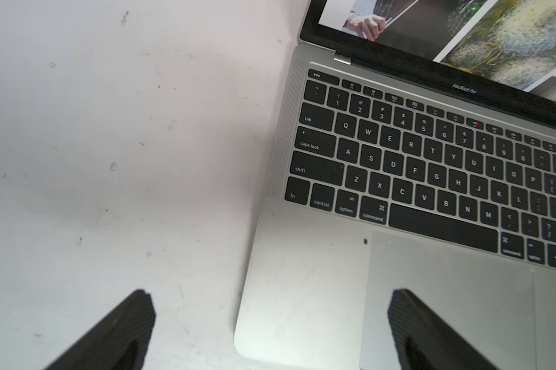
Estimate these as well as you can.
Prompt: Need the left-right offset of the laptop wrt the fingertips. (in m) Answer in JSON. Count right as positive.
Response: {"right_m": 0.165}

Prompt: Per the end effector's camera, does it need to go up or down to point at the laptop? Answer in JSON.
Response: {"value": "up"}

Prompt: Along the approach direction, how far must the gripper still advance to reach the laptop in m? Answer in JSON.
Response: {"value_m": 0.163}

